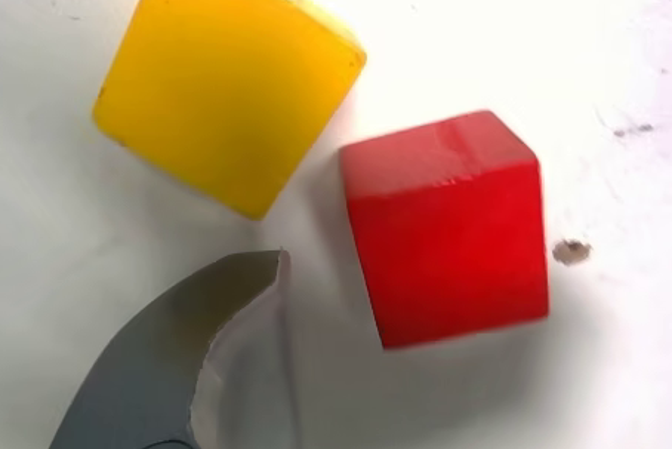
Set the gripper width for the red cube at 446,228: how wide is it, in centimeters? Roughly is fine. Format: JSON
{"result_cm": 4}
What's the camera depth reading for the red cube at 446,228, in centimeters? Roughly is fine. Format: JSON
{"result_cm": 12}
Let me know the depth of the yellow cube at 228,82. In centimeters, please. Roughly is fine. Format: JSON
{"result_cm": 11}
